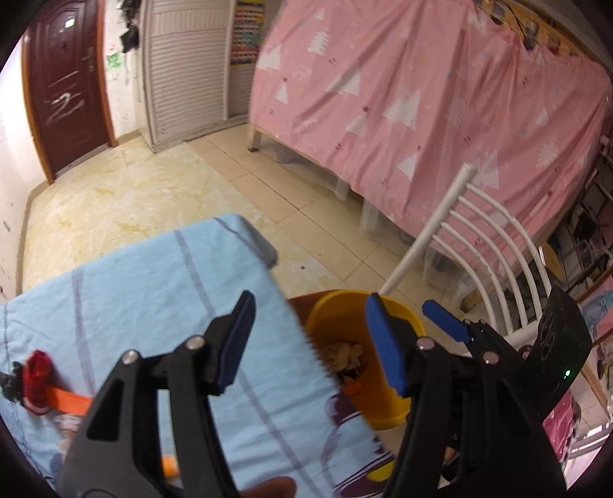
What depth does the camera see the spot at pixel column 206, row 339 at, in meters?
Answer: About 0.076m from the camera.
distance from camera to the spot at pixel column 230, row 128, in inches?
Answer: The spot at pixel column 230, row 128 sits about 79.7in away.
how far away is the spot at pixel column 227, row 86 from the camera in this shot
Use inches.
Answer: Somewhere near 66.8in.
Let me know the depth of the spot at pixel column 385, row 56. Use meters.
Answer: The camera is 0.878m from the spot at pixel column 385, row 56.
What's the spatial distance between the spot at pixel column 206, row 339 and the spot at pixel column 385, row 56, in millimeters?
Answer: 1333mm
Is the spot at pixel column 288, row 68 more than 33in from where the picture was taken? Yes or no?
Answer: Yes.
